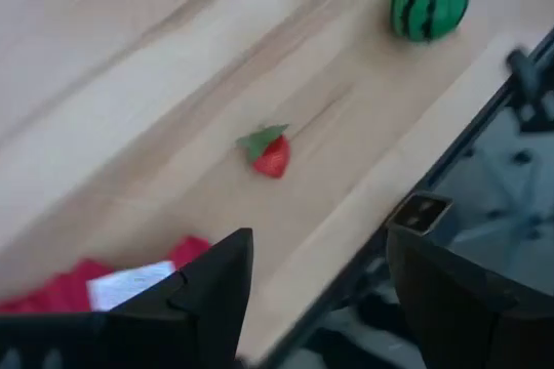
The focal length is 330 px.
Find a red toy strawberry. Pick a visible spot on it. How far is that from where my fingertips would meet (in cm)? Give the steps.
Where the fingertips would meet: at (323, 245), depth ≈ 11.0 cm
Red toy strawberry: at (266, 145), depth ≈ 22.5 cm
Ahead = object depth - fingertip depth = 22.5 - 11.0 = 11.5 cm
Right of the fingertips ≈ -2.8 cm
Down from the fingertips ≈ -4.8 cm
Total distance = √(ahead² + right² + down²) = √(11.5² + (-2.8)² + (-4.8)²) = 12.8 cm
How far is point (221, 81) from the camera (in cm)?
23.8
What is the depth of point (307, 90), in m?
0.265
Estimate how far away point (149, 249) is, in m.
0.225
